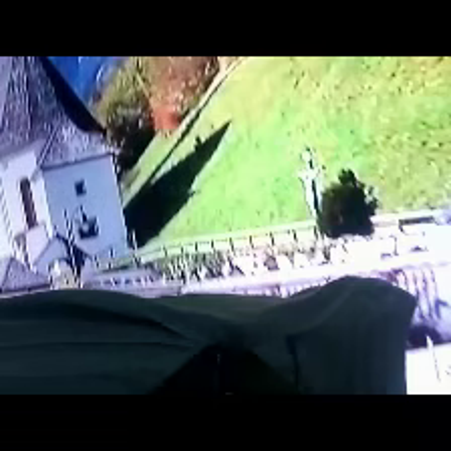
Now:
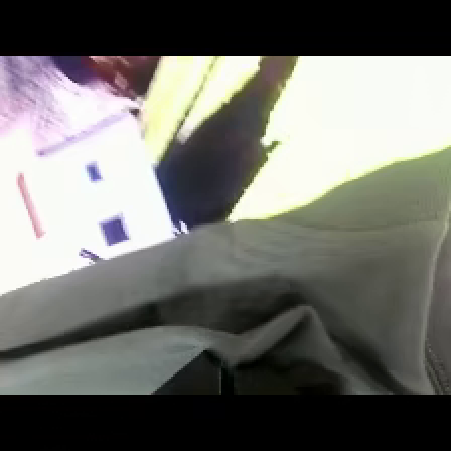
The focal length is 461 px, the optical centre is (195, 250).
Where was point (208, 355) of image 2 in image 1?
moved
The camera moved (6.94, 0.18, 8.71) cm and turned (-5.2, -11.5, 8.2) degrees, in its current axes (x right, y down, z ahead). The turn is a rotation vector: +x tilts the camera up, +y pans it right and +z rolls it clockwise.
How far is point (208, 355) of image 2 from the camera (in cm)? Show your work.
Match in image 1: it moved, so can't triangulate
Depth ≈ 17.3 cm
